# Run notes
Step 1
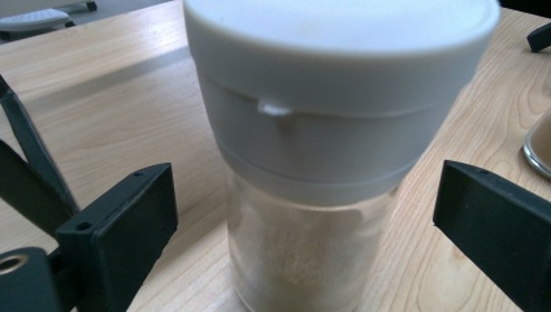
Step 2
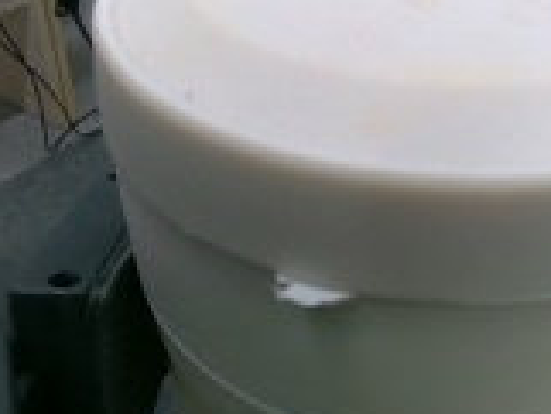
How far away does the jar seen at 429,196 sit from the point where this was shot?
It's roughly 2 inches from the lens.

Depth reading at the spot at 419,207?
About 2 inches from the camera.

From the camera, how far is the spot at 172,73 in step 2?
The depth is 2 inches.

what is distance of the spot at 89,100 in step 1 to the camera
It's about 8 inches away.

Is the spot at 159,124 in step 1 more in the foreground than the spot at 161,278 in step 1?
no

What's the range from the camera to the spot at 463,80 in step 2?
Estimated at 2 inches.

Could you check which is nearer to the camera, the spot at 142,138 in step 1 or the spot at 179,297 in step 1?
The spot at 179,297 in step 1 is closer to the camera.

